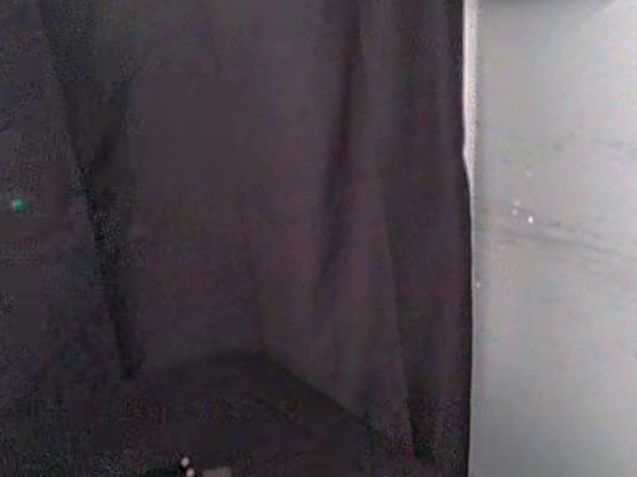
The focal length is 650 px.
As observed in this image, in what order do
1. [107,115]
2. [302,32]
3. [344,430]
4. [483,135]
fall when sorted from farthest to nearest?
[483,135] → [302,32] → [107,115] → [344,430]

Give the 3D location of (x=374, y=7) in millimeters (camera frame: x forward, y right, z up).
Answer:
(817, 71, 288)

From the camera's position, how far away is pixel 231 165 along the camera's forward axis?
832mm

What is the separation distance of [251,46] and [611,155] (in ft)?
1.443

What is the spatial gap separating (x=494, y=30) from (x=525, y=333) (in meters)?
0.403

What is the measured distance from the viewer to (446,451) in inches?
38.64

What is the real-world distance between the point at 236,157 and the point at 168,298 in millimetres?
204

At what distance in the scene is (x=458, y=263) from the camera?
2.910ft

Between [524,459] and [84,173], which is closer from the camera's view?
[84,173]

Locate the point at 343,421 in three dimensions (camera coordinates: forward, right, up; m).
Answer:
(0.715, 0.028, -0.205)

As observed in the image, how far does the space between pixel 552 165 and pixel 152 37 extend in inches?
19.53

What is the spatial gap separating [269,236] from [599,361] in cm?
45.5

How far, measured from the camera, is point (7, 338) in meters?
0.759

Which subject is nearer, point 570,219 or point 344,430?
point 344,430

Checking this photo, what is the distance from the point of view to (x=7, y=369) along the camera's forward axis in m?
0.768

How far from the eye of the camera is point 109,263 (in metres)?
0.799

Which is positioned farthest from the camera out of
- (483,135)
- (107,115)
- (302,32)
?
(483,135)

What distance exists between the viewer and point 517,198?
2.761ft

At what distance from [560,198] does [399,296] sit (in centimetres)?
26.9

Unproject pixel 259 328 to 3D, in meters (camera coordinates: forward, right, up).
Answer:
(0.924, -0.083, -0.128)

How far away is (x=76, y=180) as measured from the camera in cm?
74.6

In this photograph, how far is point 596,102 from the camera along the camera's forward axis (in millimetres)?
723

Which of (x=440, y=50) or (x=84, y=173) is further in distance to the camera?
(x=440, y=50)
